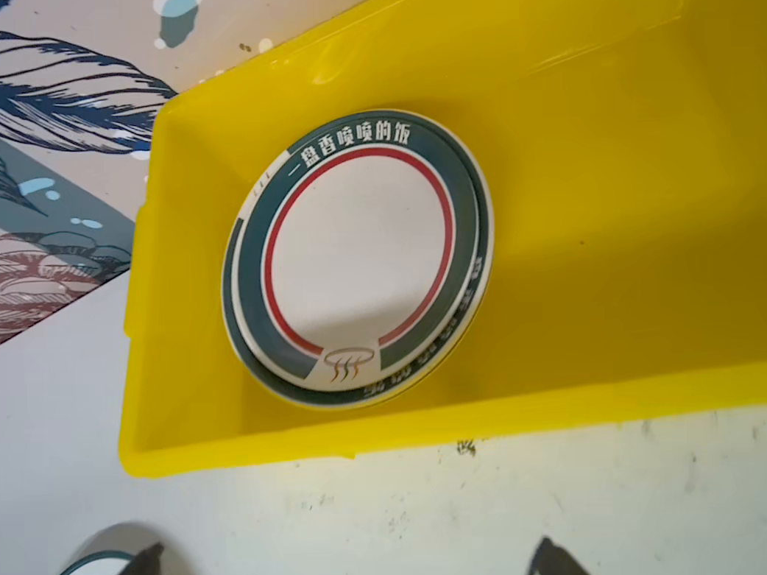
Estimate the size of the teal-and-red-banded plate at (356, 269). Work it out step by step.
Actual size ≈ 19.1 cm
Opposite edges: (309, 406), (407, 112)
Apparent size = sqrt((407 - 309)^2 + (406 - 112)^2) = 310 px
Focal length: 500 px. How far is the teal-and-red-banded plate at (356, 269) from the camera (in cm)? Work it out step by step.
Depth = focal length * actual size / apparent size = 500 * 19.1 / 310 = 30.8 cm
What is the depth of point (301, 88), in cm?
33.9
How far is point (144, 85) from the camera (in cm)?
35.3
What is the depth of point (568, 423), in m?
0.188
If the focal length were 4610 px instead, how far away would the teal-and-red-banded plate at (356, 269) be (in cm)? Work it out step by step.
Depth = focal length * actual size / apparent size = 4610 * 19.1 / 310 = 284.0 cm
